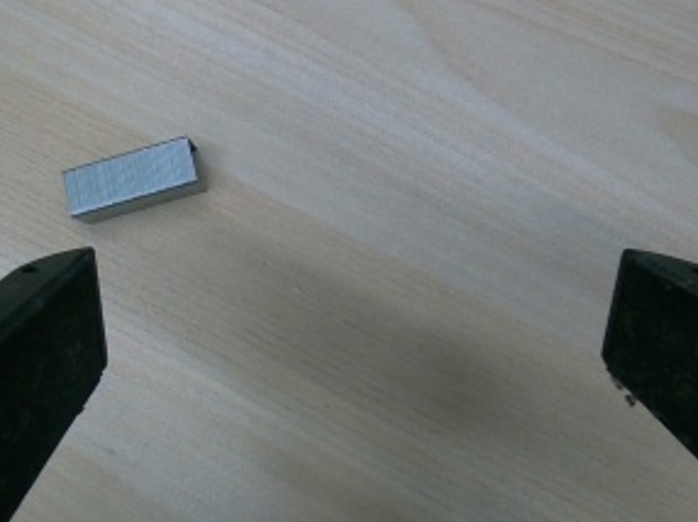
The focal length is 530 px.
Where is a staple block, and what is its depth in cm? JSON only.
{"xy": [130, 176], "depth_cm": 13.2}
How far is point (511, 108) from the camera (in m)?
0.14
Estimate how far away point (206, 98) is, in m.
0.14
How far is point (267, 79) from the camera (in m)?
0.14
